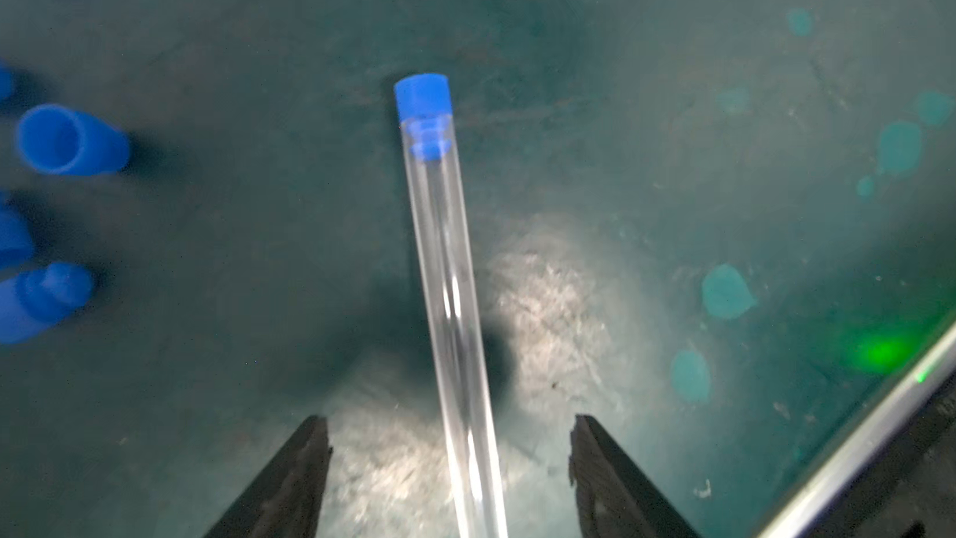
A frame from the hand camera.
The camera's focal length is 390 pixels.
Q1. quick check: the blue stopper at [66, 143] left or right of the tool tip
A1. left

Q2. How far ahead, along the approach direction, is the test tube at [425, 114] from the gripper fingers in cm? Just the number.
A2. 5.1

Q3. What's the sideways correction so the jaws line up with the test tube in cm?
A3. 0.7 left

Q4. In the gripper's frame of reference, is the blue stopper at [66, 143] up or down from the jaws' axis, and how much in cm?
A4. 6.1 up

